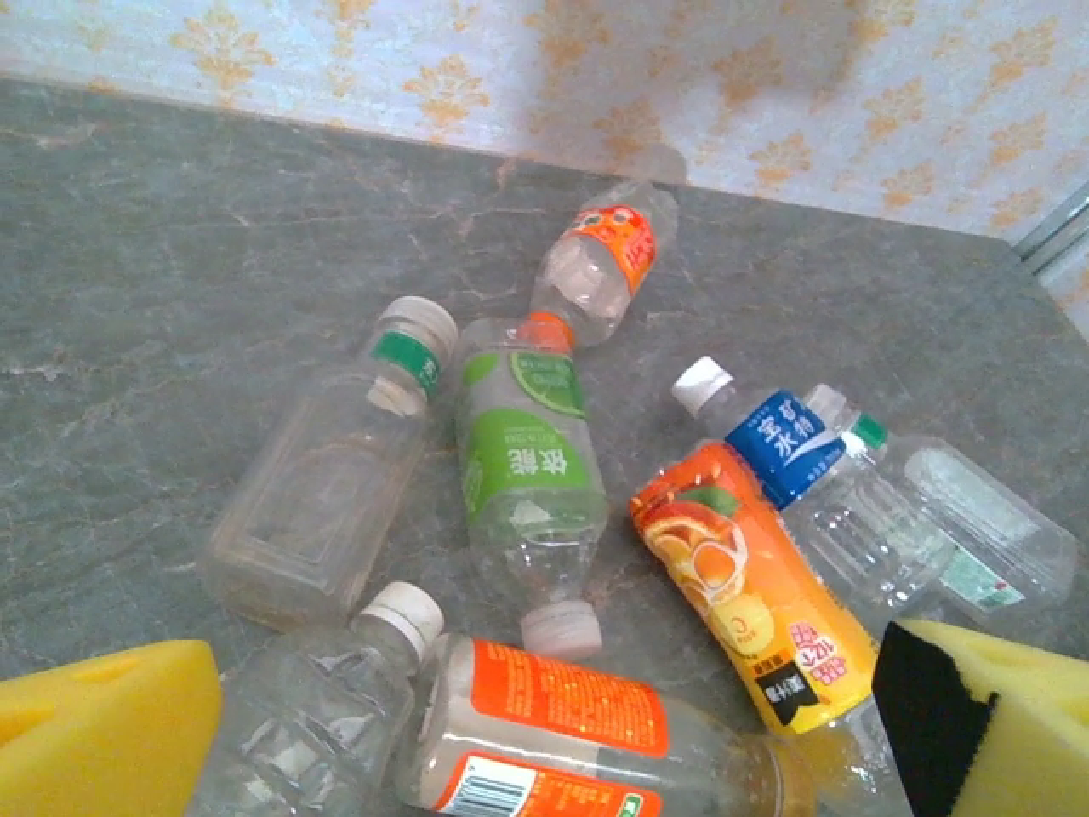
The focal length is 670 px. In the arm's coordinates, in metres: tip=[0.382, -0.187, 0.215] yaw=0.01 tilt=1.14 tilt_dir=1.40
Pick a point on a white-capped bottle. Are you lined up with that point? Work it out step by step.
White-capped bottle: at (296, 540)
Where the gripper would land if it went straight down: (380, 802)
Gap right in the image ≈ -0.043 m
Gap up in the image ≈ 0.079 m
Image right, in the arm's axes = (cos(yaw), sin(yaw)) = (cos(0.01), sin(0.01)) = (1.000, 0.010)
Image up, in the arm's axes = (-sin(yaw), cos(yaw)) = (-0.010, 1.000)
Move = gap right × image right + gap up × image up = -0.043 × (1.000, 0.010) + 0.079 × (-0.010, 1.000) = (-0.044, 0.079) m
Target = tip + move = (0.382, -0.187) + (-0.044, 0.079) = (0.338, -0.108) m
Distance to move = √((-0.044)² + 0.079²) = 0.090 m
Lined up (within 0.02 m)? 0.090 ≥ 0.02, so no
